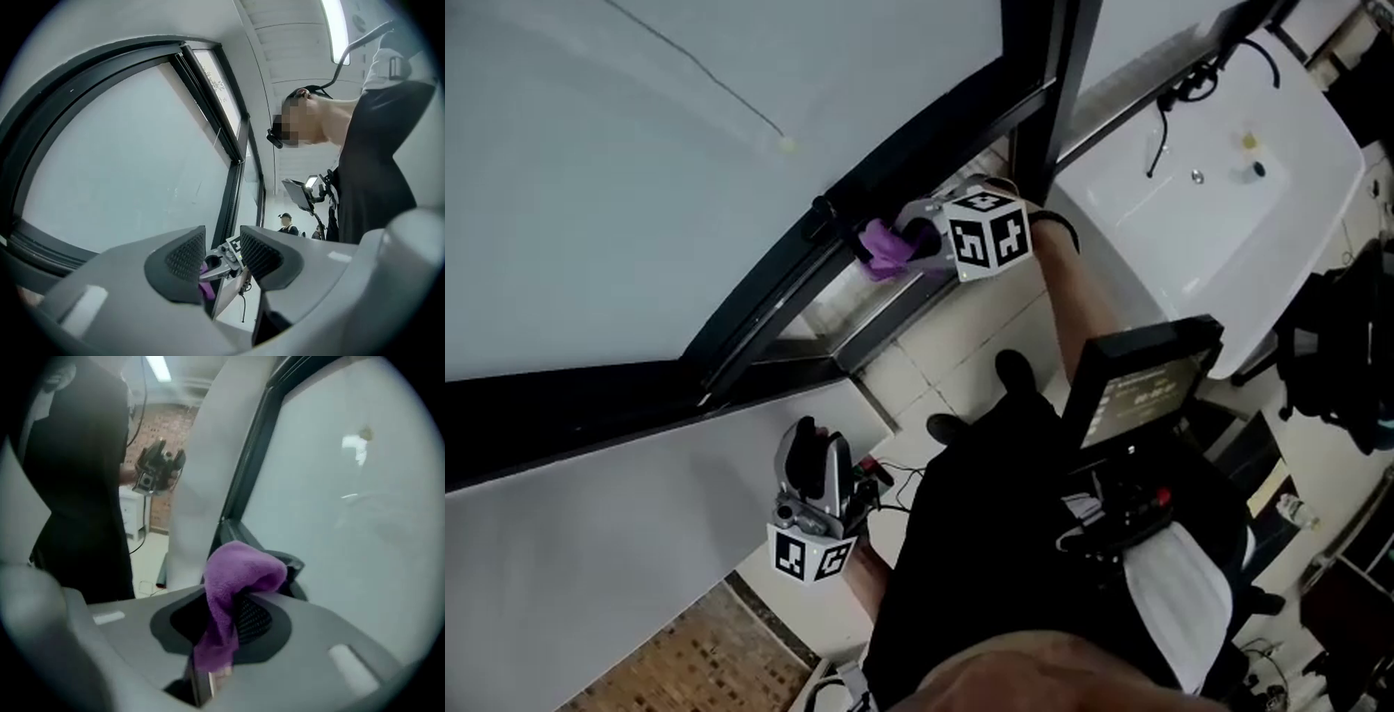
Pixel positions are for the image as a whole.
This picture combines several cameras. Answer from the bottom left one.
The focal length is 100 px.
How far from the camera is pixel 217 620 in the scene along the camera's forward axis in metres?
0.084

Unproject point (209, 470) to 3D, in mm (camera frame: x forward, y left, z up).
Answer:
(516, 74, 338)

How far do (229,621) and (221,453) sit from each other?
2.137ft

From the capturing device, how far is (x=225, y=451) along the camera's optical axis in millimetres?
480

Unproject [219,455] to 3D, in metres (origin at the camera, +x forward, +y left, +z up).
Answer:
(0.489, 0.021, 0.413)

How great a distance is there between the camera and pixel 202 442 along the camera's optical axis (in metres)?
0.456

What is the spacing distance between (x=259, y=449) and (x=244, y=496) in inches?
9.71

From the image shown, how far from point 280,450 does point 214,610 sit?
0.497m

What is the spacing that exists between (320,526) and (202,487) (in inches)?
21.60

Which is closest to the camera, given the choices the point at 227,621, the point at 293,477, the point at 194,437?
the point at 227,621

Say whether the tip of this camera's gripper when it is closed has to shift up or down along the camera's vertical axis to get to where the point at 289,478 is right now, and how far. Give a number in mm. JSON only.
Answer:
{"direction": "up", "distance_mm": 212}

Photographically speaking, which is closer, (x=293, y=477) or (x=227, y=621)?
(x=227, y=621)

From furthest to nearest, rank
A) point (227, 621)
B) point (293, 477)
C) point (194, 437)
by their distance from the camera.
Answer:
1. point (194, 437)
2. point (293, 477)
3. point (227, 621)

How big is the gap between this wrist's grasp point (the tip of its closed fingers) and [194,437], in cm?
68.3

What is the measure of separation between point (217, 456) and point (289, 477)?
410mm

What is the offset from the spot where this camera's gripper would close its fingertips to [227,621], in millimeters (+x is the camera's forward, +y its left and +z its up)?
(-22, -11, -34)

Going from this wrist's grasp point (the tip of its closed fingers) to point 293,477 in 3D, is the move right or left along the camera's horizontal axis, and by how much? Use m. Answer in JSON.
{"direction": "right", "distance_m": 0.205}

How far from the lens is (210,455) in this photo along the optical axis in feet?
1.593

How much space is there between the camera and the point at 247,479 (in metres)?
0.473

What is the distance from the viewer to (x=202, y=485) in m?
0.546

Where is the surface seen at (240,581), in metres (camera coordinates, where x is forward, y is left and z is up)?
(0.082, -0.014, -0.041)

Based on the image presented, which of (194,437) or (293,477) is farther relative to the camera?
(194,437)

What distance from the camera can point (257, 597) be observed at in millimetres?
75

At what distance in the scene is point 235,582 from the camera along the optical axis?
8.2cm

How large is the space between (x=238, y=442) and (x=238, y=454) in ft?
0.212

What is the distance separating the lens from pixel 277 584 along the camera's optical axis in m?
0.094

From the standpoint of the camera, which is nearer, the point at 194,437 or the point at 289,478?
the point at 289,478
